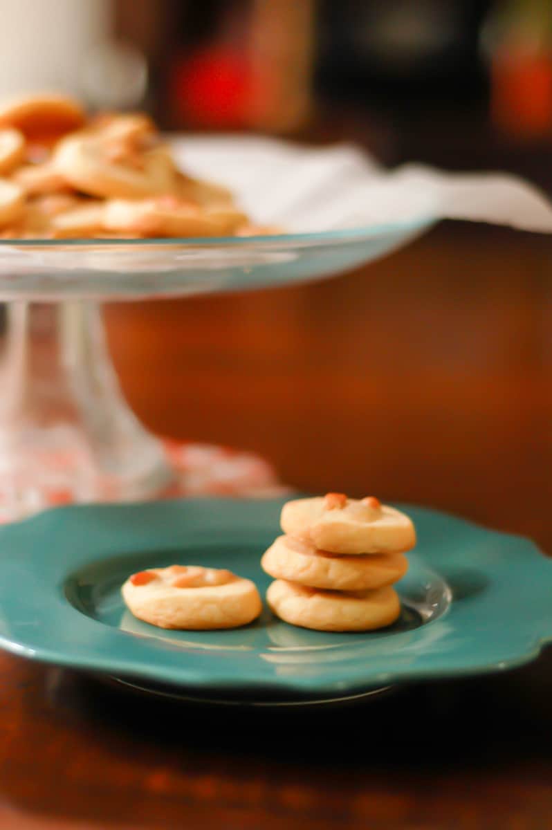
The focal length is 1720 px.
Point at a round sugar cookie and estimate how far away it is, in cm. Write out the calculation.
Pixel: (330, 566)
Edge pixels: (262, 559), (403, 574)
Size in pixels = √((403 - 262)² + (574 - 559)²) = 142 px
True size ≈ 4.9 cm
Depth = focal length · true size / size in pixels = 1720 · 4.9 / 142 = 59.4 cm
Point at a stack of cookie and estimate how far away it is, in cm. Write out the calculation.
Pixel: (337, 563)
Edge pixels: (270, 606), (409, 519)
Size in pixels = √((409 - 270)² + (606 - 519)²) = 164 px
True size ≈ 5.7 cm
Depth = focal length · true size / size in pixels = 1720 · 5.7 / 164 = 59.8 cm
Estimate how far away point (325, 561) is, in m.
0.595
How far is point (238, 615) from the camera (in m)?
0.602
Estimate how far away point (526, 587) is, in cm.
61.5
